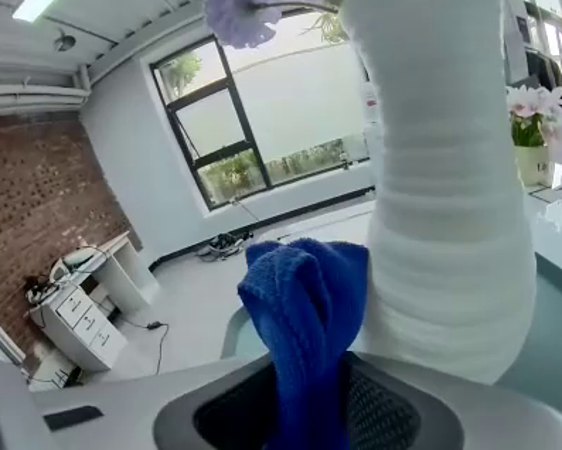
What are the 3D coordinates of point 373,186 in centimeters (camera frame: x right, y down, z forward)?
(120.9, -54.2, 268.7)

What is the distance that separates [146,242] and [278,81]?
2.944 metres

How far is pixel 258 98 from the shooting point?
8.655 feet

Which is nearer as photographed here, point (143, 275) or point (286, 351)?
point (286, 351)

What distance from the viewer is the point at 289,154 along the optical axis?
9.517 ft

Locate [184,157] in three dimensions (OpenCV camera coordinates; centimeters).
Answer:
(-133.8, -94.2, 289.2)

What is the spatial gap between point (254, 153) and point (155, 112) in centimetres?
139.1

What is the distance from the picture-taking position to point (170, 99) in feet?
8.702

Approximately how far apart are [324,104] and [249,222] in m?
1.876

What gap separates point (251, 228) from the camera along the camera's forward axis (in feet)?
9.515

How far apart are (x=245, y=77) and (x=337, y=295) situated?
10.391 ft

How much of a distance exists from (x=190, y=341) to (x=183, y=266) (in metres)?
1.507

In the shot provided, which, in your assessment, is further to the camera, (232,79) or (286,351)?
(232,79)

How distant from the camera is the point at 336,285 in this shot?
3.50 inches

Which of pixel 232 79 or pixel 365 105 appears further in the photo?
pixel 232 79

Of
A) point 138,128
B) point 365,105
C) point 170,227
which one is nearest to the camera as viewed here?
point 365,105

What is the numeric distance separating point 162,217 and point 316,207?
218.3cm

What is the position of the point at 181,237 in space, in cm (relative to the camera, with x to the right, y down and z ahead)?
(-145.6, 15.5, 306.7)

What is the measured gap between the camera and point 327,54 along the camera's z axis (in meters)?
2.406

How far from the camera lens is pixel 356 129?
273.0cm

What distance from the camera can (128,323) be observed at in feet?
6.395

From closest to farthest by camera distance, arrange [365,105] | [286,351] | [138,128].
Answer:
[286,351] < [365,105] < [138,128]

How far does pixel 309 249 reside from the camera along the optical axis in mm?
92
